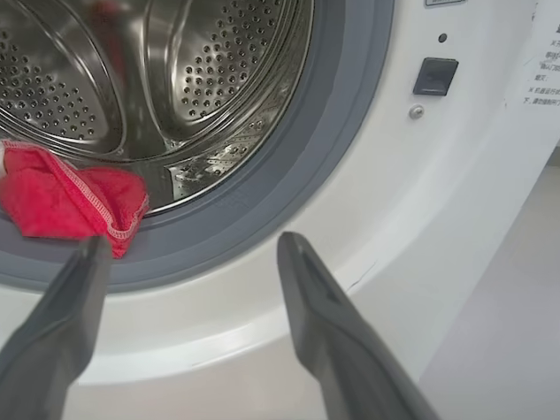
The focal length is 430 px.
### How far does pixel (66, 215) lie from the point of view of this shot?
30.7 centimetres

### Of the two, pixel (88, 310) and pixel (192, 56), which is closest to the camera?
pixel (88, 310)

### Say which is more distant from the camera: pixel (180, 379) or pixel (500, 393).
pixel (500, 393)

